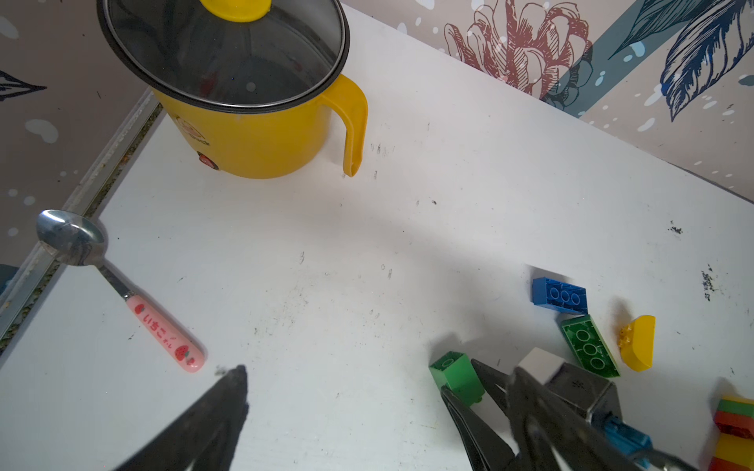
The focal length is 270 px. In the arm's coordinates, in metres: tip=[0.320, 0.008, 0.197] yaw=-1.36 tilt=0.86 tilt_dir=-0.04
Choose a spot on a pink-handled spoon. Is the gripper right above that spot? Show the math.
Pink-handled spoon: pixel (163, 330)
Spot straight below the gripper: (323, 352)
Error right in the picture ≈ -0.135 m
Error up in the picture ≈ 0.019 m
Picture right, in the arm's axes = (cos(yaw), sin(yaw)) = (cos(-1.36), sin(-1.36)) = (0.209, -0.978)
Picture up, in the arm's axes = (-sin(yaw), cos(yaw)) = (0.978, 0.209)
Move = error right · picture right + error up · picture up = -0.135 · (0.209, -0.978) + 0.019 · (0.978, 0.209) = (-0.010, 0.136) m
Goal = tip + move = (0.320, 0.008) + (-0.010, 0.136) = (0.310, 0.144) m
Length of the move = √((-0.010)² + 0.136²) = 0.136 m
Lined up (within 0.02 m)? 0.136 ≥ 0.02, so no
